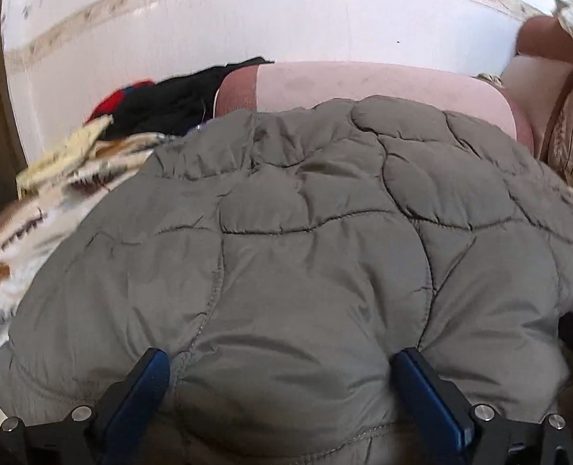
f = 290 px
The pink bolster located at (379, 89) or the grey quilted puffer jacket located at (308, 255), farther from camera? pink bolster
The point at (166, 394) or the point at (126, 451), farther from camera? point at (166, 394)
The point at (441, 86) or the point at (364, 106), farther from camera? point at (441, 86)
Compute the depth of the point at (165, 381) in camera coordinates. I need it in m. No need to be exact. 0.09
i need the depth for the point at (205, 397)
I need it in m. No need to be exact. 0.08
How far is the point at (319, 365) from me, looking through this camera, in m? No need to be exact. 0.08
